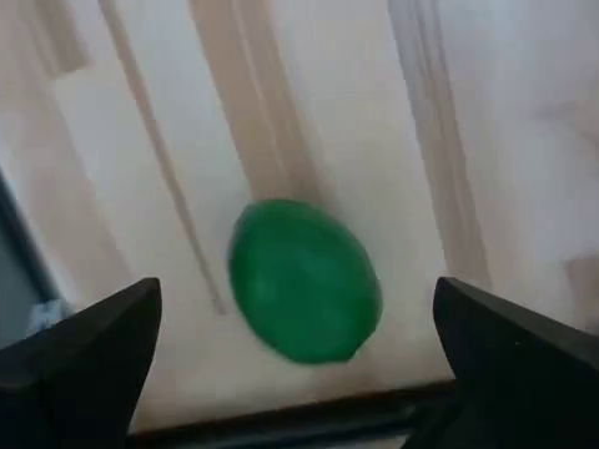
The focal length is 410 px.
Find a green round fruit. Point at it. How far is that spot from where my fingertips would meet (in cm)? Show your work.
Where the fingertips would meet: pixel (296, 295), depth ≈ 10.9 cm
Green round fruit: pixel (305, 282), depth ≈ 18.0 cm
Forward = object depth - fingertip depth = 18.0 - 10.9 = 7.1 cm
Right of the fingertips ≈ 1.1 cm
Down from the fingertips ≈ 0.6 cm
Distance = √(forward² + right² + down²) = √(7.1² + 1.1² + 0.6²) = 7.2 cm
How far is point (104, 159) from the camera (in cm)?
23.0
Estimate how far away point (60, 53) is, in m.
0.215
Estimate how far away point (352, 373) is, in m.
0.251
